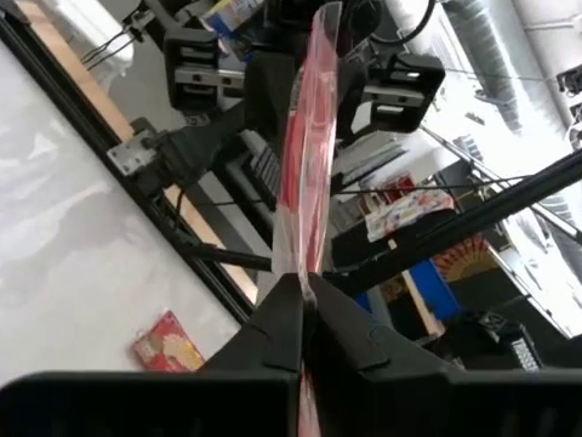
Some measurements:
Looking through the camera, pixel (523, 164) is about 4.2 m away.
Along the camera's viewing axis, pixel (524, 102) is 4.0 m out.
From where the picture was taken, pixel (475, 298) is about 3.5 m away.
